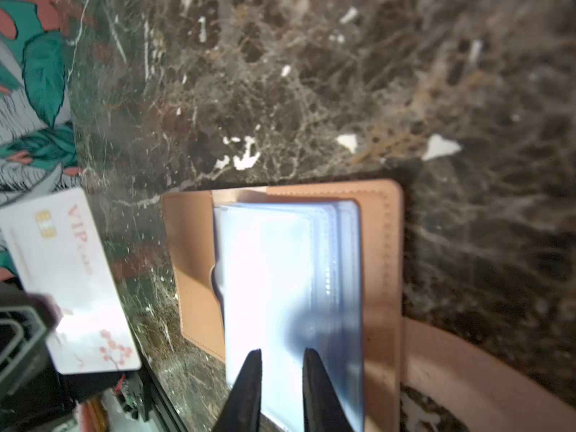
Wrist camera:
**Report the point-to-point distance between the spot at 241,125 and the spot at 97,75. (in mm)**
299

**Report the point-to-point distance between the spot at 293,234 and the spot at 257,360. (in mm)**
43

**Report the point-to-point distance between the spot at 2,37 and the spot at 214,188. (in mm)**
599

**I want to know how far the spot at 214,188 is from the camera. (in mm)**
148

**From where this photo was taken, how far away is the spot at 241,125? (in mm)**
124

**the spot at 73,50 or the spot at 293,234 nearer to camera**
spot at 293,234

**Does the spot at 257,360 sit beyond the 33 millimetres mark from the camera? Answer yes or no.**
yes

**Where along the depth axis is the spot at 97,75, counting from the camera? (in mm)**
298

